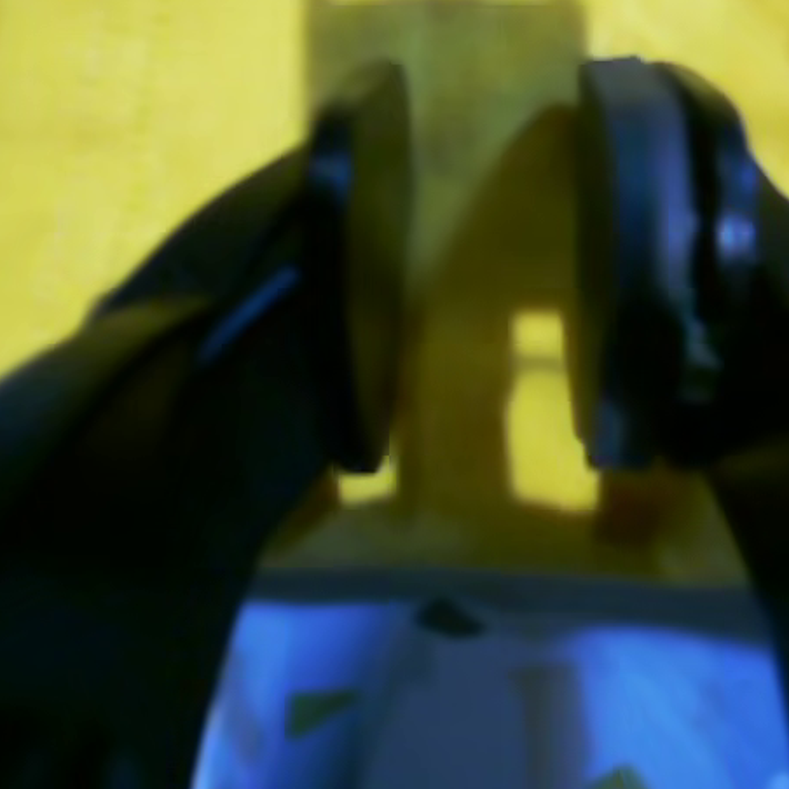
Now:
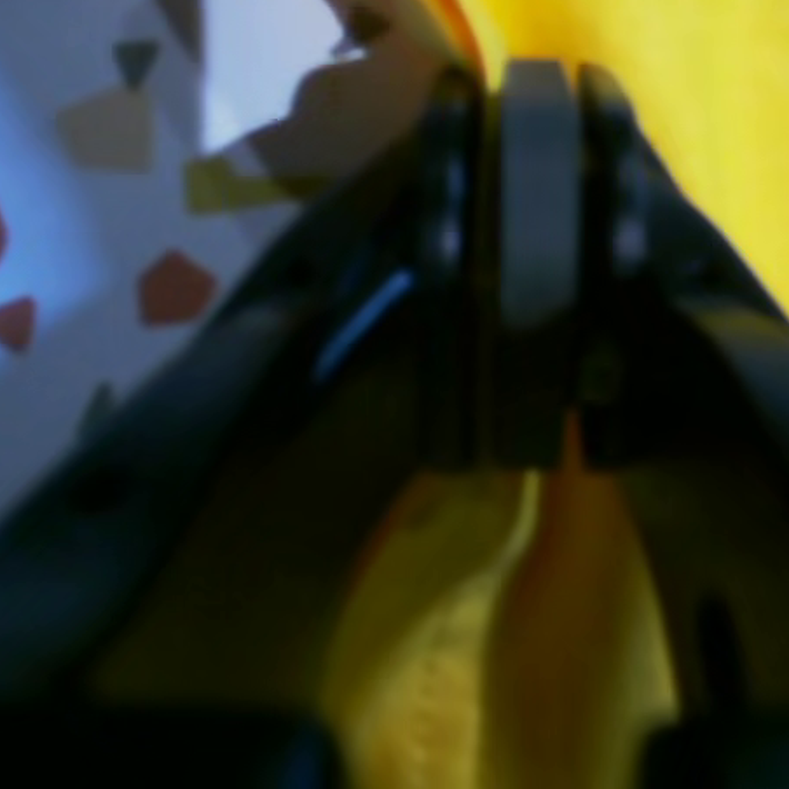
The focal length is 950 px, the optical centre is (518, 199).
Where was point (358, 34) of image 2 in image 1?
out of view
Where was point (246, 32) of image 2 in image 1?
out of view
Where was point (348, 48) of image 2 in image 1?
out of view
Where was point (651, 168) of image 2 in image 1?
on the gripper
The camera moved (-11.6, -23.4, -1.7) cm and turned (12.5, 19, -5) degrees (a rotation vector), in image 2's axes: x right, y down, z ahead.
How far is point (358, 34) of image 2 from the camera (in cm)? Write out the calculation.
Same point in image 1: out of view, so can't triangulate
Estimated depth ≈ 13.1 cm
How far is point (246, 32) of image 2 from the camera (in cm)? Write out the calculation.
Same point in image 1: out of view, so can't triangulate
Estimated depth ≈ 12.8 cm
